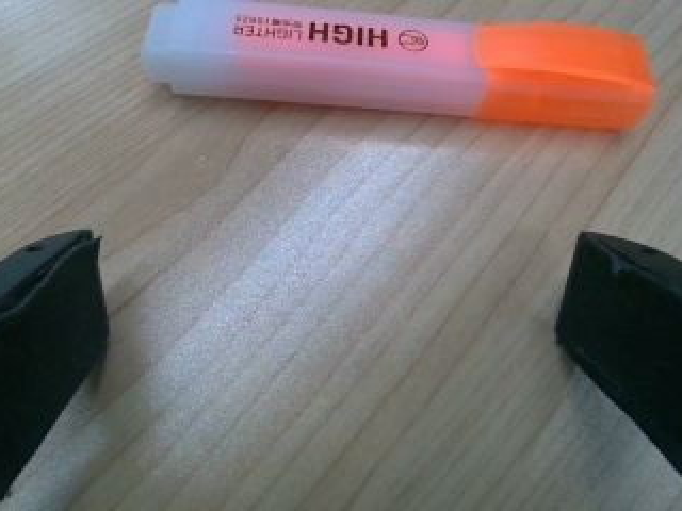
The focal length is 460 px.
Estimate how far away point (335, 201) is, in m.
0.106
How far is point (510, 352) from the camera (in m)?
0.093
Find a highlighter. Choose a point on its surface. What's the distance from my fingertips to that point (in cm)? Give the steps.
Where the fingertips would meet: pixel (344, 282), depth ≈ 11.2 cm
Highlighter: pixel (533, 71), depth ≈ 10.4 cm
Forward = object depth - fingertip depth = 10.4 - 11.2 = -0.8 cm
Right of the fingertips ≈ 4.2 cm
Down from the fingertips ≈ -4.8 cm
Straight-line distance = √(forward² + right² + down²) = √((-0.8)² + 4.2² + (-4.8)²) = 6.4 cm
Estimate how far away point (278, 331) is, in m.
0.094
